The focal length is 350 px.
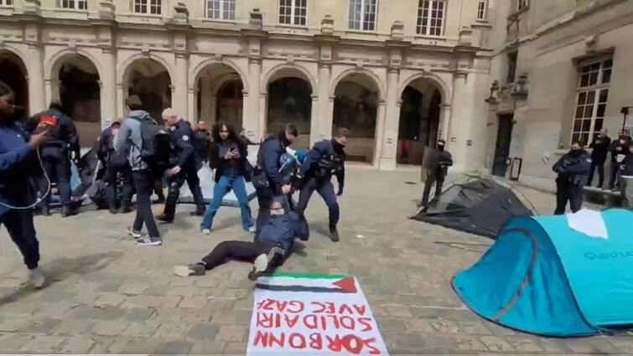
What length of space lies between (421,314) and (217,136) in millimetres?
4115

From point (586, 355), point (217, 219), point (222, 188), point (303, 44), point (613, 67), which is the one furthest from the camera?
point (303, 44)

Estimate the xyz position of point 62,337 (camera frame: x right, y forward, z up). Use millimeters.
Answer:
(-2031, 2832, -1274)

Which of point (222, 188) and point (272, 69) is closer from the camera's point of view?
point (222, 188)

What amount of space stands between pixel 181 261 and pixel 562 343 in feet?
13.7

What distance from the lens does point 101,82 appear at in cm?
1725

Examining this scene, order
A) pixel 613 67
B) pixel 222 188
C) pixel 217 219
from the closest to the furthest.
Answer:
pixel 222 188 → pixel 217 219 → pixel 613 67

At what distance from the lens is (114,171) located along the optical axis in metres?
6.86

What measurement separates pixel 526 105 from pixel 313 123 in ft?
31.9

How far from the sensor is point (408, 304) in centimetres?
374

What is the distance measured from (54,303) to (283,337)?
226 centimetres

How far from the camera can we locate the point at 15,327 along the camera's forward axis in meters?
2.94

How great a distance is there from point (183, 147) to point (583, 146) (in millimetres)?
8168

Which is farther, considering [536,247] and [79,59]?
[79,59]

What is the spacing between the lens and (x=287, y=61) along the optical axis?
1783cm

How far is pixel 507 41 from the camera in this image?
673 inches

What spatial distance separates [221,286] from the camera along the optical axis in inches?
154

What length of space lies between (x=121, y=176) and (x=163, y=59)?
40.7ft

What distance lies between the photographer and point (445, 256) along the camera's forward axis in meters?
5.37

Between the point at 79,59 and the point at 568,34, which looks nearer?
the point at 568,34

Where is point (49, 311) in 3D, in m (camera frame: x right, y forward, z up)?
(-2.43, 3.22, -1.21)

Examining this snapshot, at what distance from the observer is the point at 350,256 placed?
5145 mm

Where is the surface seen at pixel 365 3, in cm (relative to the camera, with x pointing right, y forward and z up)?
(256, 1864, 918)
